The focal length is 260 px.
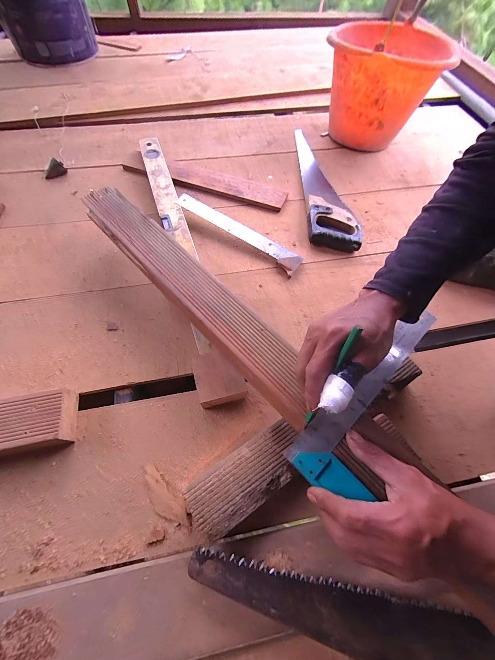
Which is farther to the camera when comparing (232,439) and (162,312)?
(162,312)

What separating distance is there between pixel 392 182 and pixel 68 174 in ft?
2.70

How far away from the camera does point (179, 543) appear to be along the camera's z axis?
322mm

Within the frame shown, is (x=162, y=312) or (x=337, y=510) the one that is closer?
(x=337, y=510)

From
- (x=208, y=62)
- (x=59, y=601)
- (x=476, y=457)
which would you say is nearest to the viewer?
(x=59, y=601)

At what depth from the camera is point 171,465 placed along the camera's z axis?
1.192 feet

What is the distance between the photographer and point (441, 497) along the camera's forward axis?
24.1cm

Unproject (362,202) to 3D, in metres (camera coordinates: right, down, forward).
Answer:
(0.283, -0.314, 0.637)

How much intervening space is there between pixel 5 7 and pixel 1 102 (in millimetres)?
291

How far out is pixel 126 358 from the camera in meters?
0.43

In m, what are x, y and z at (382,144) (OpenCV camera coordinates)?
(0.382, -0.522, 0.731)

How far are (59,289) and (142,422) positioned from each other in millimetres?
308

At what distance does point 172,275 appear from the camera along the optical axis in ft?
1.33

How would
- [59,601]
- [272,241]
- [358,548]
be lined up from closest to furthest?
[358,548], [59,601], [272,241]

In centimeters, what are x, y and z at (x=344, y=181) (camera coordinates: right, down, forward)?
(25.4, -38.8, 68.0)

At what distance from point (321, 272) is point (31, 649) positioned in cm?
64.8

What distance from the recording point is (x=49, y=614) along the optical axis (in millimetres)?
285

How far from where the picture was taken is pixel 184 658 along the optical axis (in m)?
0.28

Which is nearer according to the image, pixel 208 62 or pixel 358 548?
pixel 358 548

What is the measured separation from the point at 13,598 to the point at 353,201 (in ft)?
2.89

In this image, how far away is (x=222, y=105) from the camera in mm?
831

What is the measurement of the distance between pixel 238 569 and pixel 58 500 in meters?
0.25

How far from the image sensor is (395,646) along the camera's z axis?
270 millimetres
